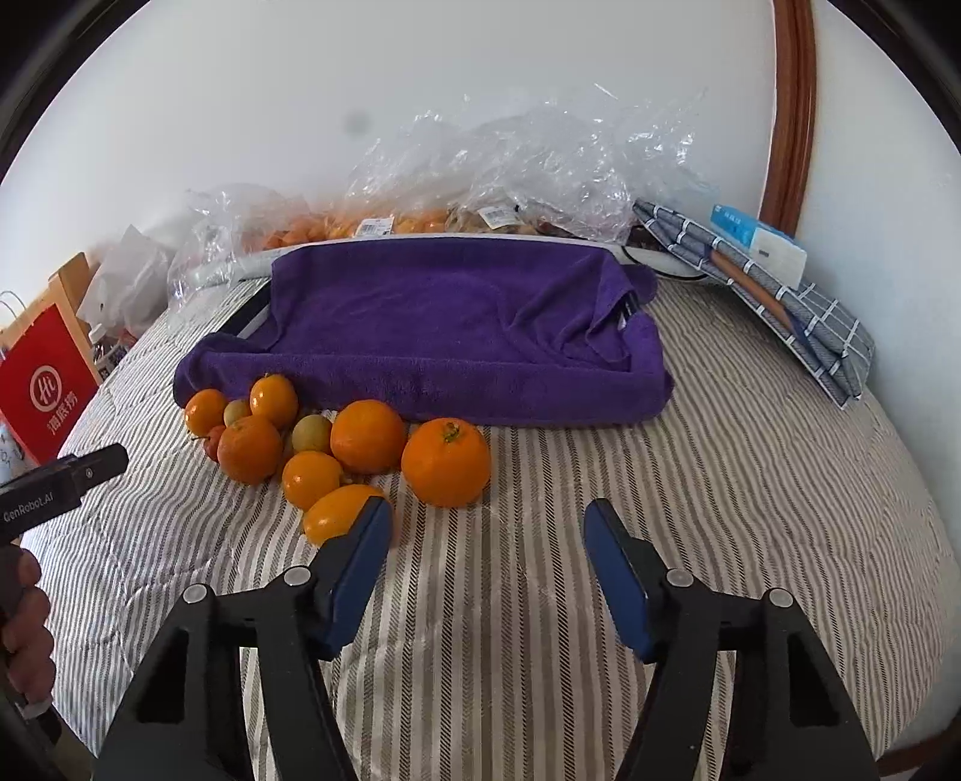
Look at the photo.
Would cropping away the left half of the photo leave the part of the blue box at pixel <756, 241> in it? Yes.
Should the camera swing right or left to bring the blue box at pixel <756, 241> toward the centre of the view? Right.
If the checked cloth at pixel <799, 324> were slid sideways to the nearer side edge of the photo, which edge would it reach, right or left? Right.
